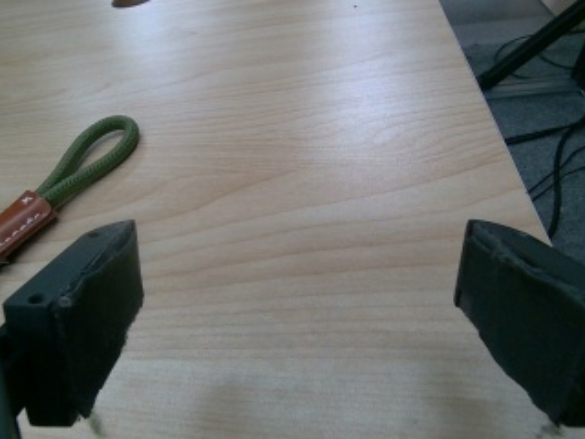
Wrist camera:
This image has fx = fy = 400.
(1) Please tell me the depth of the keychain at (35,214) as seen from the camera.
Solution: 16.2 cm
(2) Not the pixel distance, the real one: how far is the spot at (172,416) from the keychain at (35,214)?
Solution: 10.7 cm
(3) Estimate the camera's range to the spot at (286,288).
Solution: 13.7 cm
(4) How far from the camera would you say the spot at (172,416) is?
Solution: 11.3 cm
